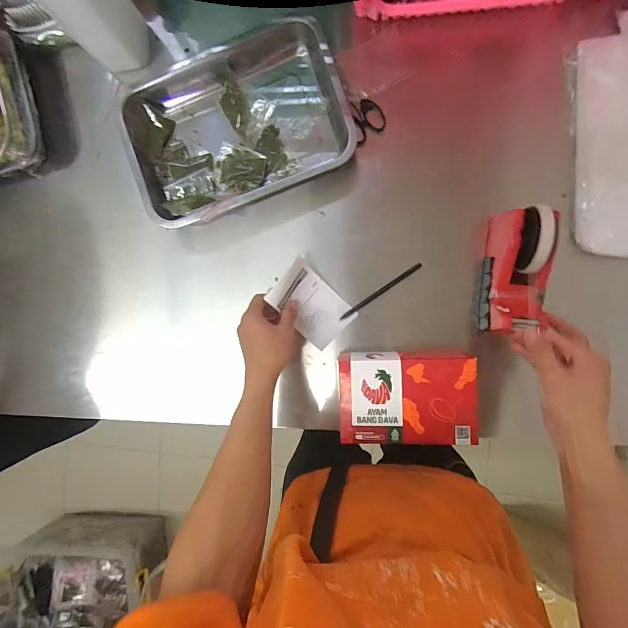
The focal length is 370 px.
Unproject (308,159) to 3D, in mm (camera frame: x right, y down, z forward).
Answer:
(-9, -227, 546)

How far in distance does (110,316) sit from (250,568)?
1.21 m

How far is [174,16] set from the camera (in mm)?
591

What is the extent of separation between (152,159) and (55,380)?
858 millimetres

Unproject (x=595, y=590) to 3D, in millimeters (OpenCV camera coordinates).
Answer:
(246, 242, 317)

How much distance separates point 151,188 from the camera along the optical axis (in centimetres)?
54.4

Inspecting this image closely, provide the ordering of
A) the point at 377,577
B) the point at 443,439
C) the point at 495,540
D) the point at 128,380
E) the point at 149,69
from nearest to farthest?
the point at 377,577 < the point at 495,540 < the point at 443,439 < the point at 149,69 < the point at 128,380

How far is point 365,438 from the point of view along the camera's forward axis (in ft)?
1.58

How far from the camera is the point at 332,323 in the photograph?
0.54 meters

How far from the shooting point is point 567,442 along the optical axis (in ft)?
1.19

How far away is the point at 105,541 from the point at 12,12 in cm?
146.5

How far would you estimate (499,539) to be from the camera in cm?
39.6

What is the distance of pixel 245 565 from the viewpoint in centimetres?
32.8

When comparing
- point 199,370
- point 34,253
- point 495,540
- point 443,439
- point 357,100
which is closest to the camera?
point 495,540

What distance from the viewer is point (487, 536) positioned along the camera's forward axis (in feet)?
1.30

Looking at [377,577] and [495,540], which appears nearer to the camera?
[377,577]

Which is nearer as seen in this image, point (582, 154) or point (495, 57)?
point (582, 154)

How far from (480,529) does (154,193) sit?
60.4 centimetres

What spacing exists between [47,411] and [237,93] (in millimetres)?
1036

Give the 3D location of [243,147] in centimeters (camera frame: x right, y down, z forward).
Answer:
(-10.5, -24.9, 55.4)

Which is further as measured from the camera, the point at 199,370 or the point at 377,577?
the point at 199,370

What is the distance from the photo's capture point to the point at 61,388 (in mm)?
1103

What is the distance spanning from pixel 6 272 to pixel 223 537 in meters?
0.86
